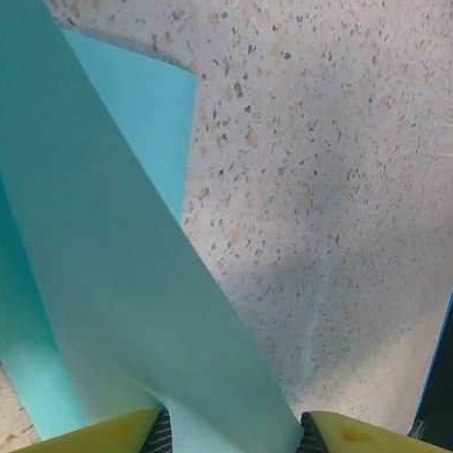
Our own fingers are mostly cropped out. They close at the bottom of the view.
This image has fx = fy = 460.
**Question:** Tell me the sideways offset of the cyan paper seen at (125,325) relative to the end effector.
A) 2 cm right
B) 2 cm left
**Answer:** B

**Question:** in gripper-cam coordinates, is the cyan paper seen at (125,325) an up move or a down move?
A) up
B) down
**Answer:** A

